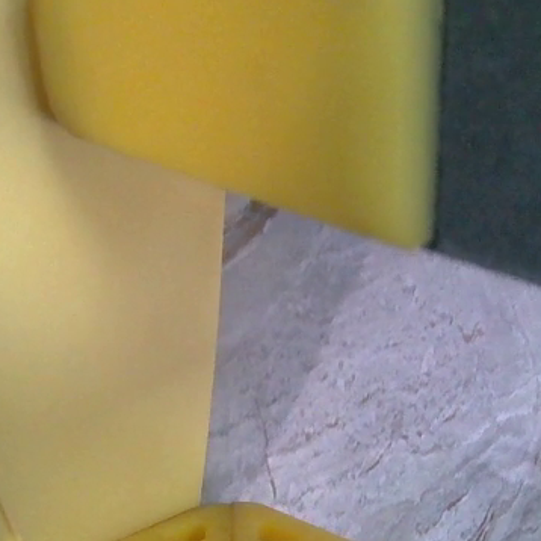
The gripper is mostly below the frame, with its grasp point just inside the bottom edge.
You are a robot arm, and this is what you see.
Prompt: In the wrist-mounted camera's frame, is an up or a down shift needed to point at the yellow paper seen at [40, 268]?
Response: Up

